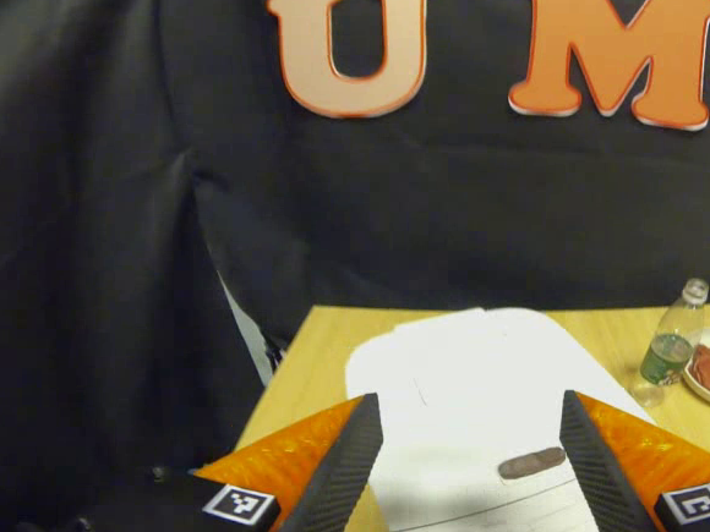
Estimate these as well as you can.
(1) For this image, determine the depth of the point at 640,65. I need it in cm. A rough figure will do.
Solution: 42 centimeters
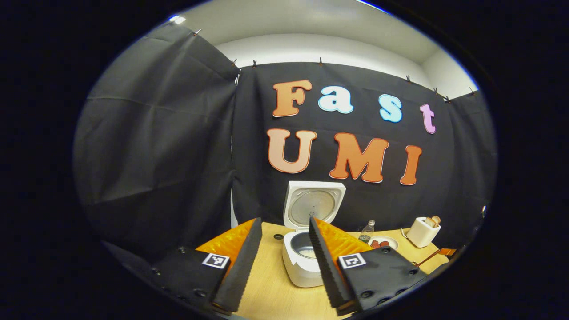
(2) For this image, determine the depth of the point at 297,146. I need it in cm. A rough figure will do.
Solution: 90 centimeters
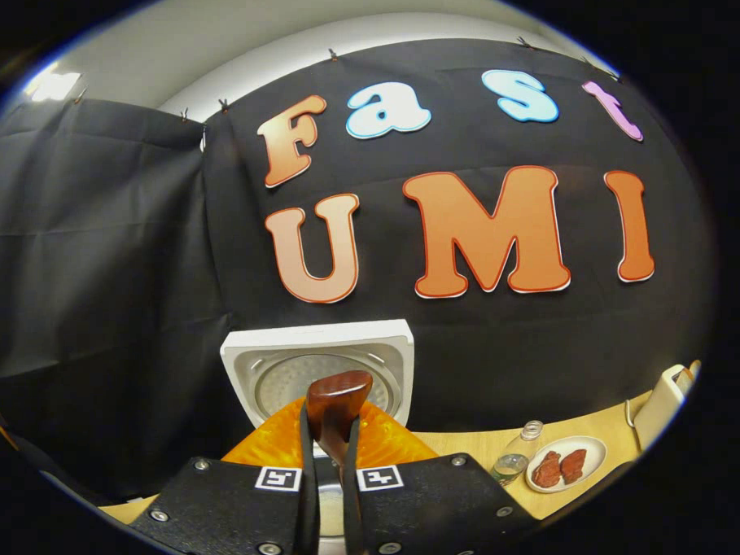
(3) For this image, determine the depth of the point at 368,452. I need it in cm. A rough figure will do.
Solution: 8 centimeters
